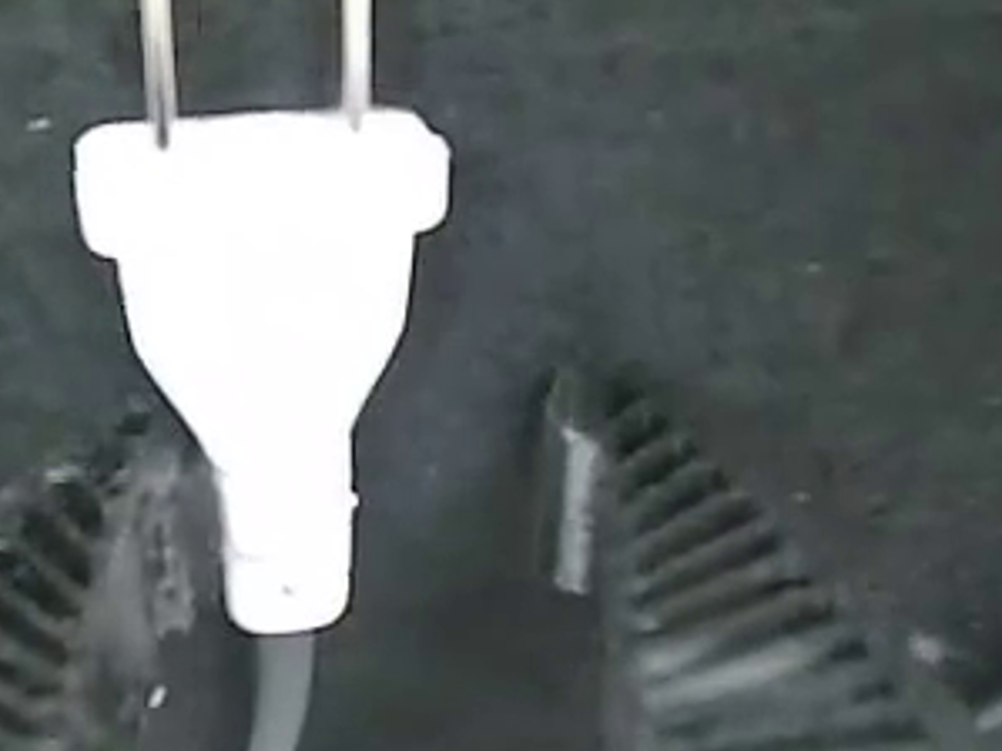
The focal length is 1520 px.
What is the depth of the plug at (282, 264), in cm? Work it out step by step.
Physical size ≈ 2.3 cm
Endpoints: (130, 323), (446, 201)
Apparent size = sqrt((446 - 130)^2 + (323 - 201)^2) = 339 px
Depth = focal length * physical size / apparent size = 1520 * 2.3 / 339 = 10.3 cm
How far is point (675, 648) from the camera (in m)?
0.09
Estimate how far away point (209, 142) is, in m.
0.10
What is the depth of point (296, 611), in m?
0.11
